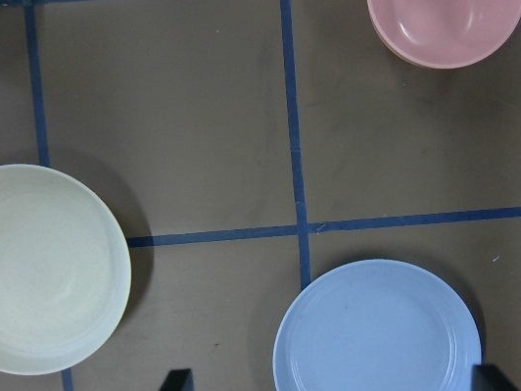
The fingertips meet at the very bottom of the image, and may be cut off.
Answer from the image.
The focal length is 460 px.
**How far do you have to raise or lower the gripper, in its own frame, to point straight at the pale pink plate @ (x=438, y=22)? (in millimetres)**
Up 207 millimetres

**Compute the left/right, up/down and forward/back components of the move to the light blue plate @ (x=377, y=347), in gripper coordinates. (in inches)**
Right 2.7 inches, down 4.4 inches, forward 11.4 inches

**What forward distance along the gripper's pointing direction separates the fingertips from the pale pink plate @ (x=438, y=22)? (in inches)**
11.6 inches

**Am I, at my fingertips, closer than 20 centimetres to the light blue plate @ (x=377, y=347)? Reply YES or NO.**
NO

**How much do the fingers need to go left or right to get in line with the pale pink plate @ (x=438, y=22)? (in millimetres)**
Right 122 millimetres

